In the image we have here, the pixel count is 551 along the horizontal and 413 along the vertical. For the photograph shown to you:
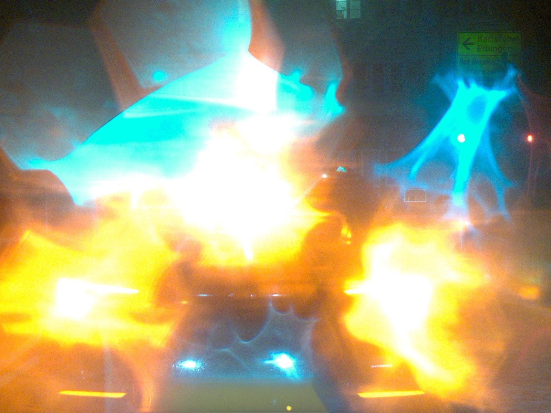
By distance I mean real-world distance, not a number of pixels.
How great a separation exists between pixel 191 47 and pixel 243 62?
94.2 inches

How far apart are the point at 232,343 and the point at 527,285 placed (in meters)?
11.9

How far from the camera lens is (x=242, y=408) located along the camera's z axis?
4626 millimetres

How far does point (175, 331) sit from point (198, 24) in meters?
46.3

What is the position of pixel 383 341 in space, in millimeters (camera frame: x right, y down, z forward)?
(434, 539, 4765)

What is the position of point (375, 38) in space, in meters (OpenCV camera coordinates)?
(4.12, -6.89, 48.80)

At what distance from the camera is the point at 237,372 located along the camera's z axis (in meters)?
4.70

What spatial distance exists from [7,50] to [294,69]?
27989 millimetres

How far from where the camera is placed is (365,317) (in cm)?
481

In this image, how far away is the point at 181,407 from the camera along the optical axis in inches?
182

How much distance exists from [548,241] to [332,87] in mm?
35077

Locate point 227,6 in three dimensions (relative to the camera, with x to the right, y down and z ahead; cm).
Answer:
(-204, -843, 4991)

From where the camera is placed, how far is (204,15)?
50171 mm

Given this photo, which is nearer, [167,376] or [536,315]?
[167,376]

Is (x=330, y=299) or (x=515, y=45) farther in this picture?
(x=515, y=45)

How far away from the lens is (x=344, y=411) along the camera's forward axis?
4.69m

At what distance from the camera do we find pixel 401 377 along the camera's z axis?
4774mm

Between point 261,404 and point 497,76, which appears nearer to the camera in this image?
point 261,404

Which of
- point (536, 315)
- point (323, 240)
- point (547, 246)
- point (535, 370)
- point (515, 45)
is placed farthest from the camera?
point (515, 45)

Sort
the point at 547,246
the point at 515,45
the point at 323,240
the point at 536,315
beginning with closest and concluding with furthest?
the point at 323,240 < the point at 536,315 < the point at 547,246 < the point at 515,45

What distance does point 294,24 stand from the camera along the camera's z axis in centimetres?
4944

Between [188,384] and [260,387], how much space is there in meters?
0.29

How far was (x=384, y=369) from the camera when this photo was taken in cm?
471
